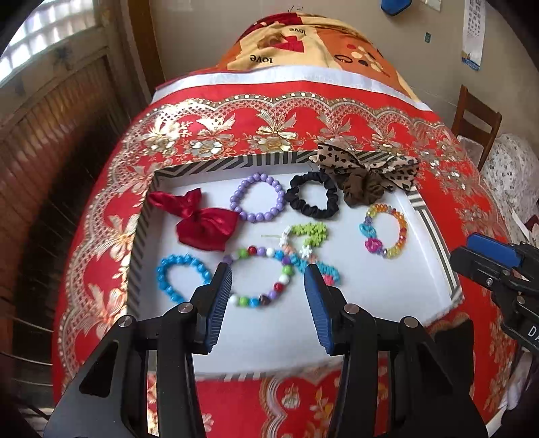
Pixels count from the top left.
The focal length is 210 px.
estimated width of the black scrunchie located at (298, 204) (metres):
0.061
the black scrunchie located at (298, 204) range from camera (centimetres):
22.9
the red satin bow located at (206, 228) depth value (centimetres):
19.6
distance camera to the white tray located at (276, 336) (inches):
6.5
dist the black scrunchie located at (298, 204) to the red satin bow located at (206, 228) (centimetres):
10.2
